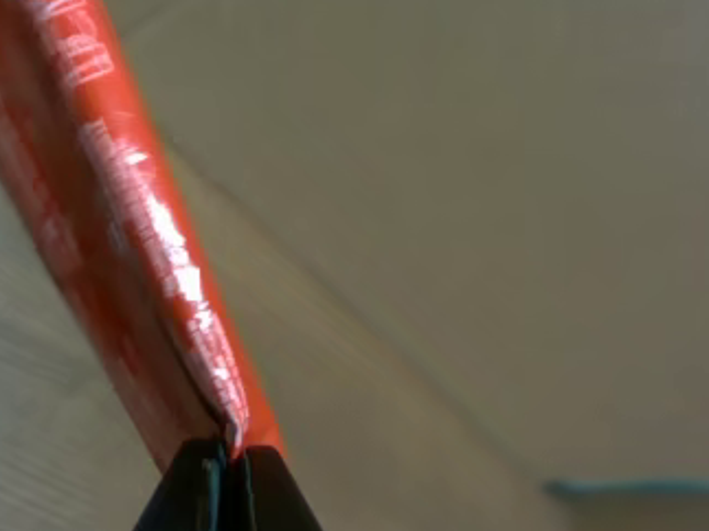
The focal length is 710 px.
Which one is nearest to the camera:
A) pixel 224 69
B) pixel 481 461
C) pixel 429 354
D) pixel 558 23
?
pixel 558 23

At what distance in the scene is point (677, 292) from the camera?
0.51 meters

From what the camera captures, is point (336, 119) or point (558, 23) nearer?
point (558, 23)

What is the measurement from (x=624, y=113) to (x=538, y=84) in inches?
1.85

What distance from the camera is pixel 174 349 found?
0.09 metres

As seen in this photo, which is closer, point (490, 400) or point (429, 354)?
point (429, 354)

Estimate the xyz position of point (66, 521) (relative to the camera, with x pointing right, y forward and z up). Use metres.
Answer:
(-0.132, 0.318, -0.118)

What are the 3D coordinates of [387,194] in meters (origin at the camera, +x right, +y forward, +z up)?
(0.019, 0.464, 0.046)

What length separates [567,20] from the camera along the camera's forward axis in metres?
0.35

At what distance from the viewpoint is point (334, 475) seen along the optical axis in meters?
0.49

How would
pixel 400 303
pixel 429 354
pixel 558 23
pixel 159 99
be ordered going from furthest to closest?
1. pixel 429 354
2. pixel 400 303
3. pixel 159 99
4. pixel 558 23

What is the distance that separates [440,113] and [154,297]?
1.093 ft

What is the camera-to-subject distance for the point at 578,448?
733 mm

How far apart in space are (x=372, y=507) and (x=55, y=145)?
47.4cm

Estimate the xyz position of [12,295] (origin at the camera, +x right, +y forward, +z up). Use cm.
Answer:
(-16.1, 31.6, -1.4)

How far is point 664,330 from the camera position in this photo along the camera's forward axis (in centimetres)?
54.9

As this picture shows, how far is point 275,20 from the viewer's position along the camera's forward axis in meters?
0.36

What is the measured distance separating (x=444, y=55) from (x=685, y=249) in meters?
0.21

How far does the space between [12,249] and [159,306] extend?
26.9 cm

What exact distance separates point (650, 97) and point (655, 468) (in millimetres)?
472

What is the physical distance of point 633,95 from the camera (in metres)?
0.38

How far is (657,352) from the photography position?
1.877 feet

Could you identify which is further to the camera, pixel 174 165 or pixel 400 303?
pixel 400 303
